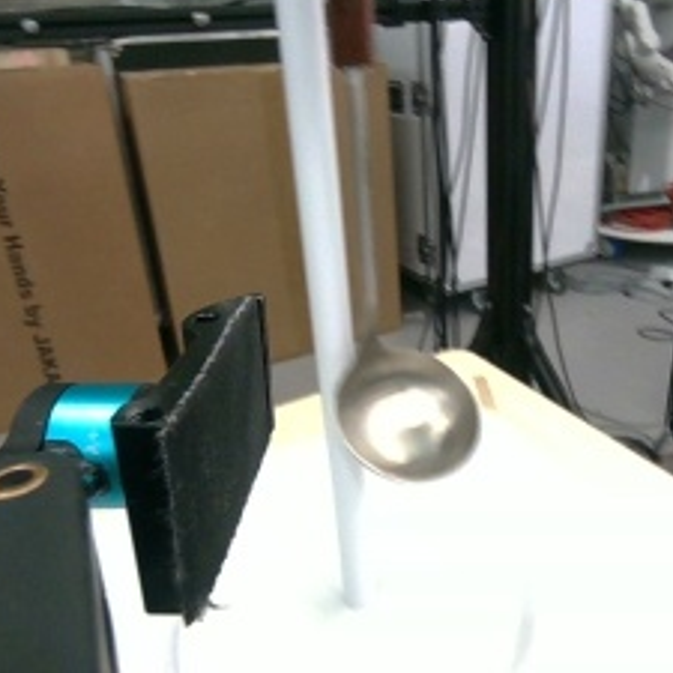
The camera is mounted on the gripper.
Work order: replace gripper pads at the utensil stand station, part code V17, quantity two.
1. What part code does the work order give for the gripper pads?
Part code V17
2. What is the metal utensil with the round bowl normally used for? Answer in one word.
Serving
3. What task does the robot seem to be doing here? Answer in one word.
Grasping
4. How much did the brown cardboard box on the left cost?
The photo doesn't show what the cardboard box cost, so I can't tell.
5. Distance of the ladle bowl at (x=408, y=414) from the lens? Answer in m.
Estimated at 0.297 meters.
